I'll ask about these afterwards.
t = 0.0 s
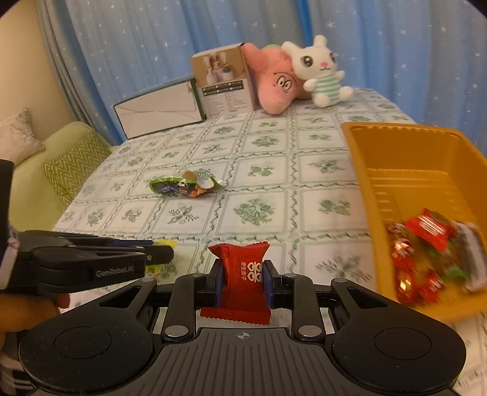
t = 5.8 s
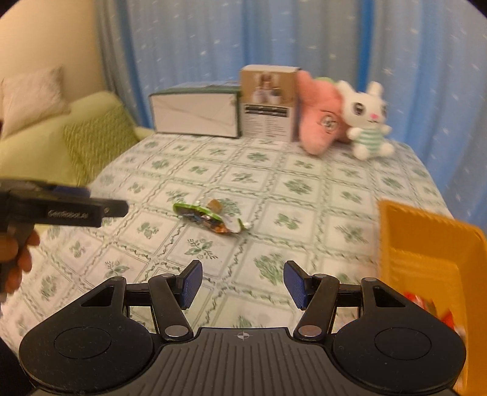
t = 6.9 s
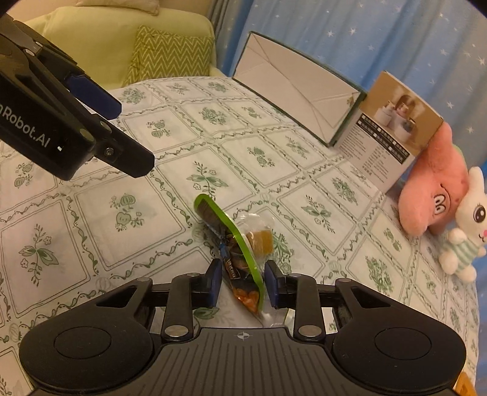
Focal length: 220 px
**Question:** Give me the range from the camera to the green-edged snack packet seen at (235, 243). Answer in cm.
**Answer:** 14.5

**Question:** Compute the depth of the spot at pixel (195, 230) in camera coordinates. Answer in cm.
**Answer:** 17.6

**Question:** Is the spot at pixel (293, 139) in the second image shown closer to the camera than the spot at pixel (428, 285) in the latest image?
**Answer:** No

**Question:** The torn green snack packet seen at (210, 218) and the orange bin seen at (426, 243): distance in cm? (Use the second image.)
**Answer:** 32.8

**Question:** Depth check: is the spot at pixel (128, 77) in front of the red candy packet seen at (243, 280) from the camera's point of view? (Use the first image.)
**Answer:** No

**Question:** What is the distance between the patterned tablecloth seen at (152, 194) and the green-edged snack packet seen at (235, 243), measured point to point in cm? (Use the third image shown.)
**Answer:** 8.8

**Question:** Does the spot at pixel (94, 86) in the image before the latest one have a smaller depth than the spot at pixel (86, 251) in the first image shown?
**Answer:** No

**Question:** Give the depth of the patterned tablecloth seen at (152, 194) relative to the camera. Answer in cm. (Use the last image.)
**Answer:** 18.2

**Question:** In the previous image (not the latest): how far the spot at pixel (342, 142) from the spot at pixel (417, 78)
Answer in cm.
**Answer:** 34.8

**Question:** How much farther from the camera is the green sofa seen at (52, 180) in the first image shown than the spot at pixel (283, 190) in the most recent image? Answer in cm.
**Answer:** 68.8

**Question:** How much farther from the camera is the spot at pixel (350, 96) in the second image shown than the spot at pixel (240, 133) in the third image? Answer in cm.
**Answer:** 13.1

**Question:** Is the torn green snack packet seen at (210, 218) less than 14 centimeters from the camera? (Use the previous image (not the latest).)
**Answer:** No

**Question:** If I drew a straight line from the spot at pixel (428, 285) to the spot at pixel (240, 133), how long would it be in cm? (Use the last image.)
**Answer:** 35.2

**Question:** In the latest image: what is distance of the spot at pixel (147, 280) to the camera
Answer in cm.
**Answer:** 8.8

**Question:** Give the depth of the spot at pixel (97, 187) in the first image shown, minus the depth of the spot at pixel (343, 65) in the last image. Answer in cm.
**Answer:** -14.3

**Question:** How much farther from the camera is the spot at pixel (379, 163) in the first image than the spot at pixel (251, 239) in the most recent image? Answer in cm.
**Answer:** 12.0

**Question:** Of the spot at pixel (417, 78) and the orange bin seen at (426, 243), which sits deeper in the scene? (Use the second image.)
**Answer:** spot at pixel (417, 78)

